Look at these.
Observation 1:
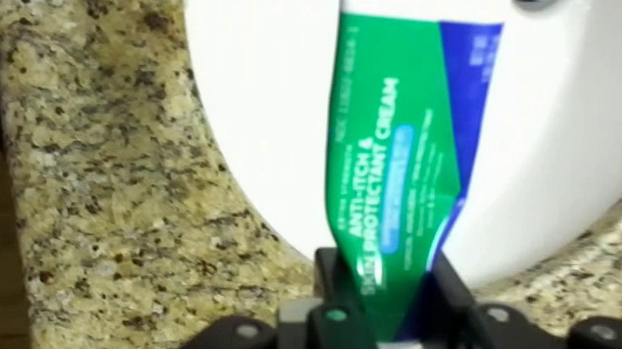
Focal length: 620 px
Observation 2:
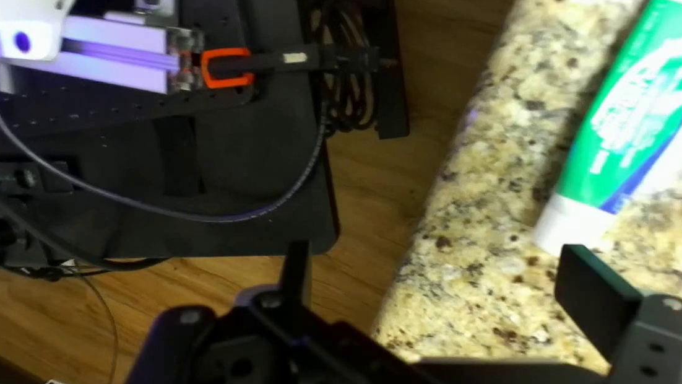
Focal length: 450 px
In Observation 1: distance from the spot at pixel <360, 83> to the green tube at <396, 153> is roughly 1.9 cm
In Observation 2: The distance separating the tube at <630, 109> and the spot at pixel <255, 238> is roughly 31.6 cm.
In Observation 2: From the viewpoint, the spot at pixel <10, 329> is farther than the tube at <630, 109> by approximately 163.8 cm.
